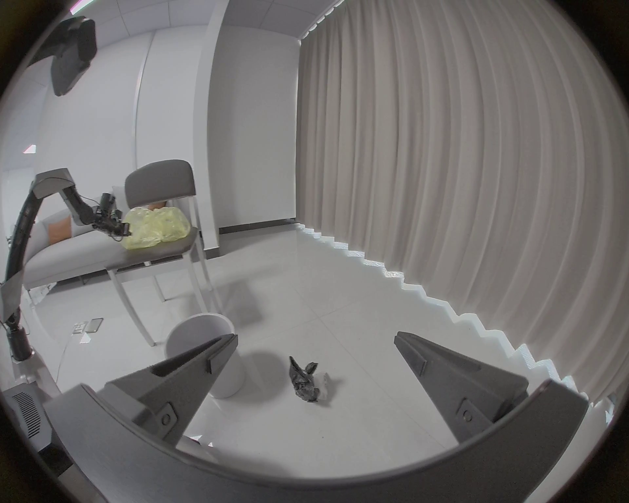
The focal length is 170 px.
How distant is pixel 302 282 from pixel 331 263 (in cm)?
35.7

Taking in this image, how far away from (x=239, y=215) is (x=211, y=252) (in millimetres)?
850

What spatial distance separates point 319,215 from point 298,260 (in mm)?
726

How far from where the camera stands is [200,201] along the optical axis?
4.011ft

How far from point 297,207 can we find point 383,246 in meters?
1.479

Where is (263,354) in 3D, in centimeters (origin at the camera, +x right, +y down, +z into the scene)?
(-20.8, 42.2, 62.3)

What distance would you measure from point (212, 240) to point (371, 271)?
137.7 centimetres

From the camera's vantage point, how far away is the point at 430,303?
908mm

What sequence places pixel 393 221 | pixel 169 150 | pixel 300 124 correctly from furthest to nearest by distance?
pixel 300 124 > pixel 169 150 > pixel 393 221

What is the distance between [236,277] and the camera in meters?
1.153

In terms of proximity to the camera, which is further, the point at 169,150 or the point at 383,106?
the point at 169,150

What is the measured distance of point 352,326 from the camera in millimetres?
784

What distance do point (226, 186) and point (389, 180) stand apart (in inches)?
71.77

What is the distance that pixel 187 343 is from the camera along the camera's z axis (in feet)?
1.510

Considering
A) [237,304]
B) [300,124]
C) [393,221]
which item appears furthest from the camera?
[300,124]

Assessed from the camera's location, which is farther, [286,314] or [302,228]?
[302,228]

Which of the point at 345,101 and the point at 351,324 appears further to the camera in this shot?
the point at 345,101

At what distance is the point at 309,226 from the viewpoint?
216.3 cm

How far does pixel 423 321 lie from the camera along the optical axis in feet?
2.550

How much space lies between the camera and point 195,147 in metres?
1.045

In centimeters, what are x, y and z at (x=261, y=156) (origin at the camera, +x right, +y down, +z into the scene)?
(-66.8, -123.0, 195.9)

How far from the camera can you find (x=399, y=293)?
1.011 m

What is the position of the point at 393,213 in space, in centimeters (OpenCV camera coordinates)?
(55.7, -27.6, 111.5)
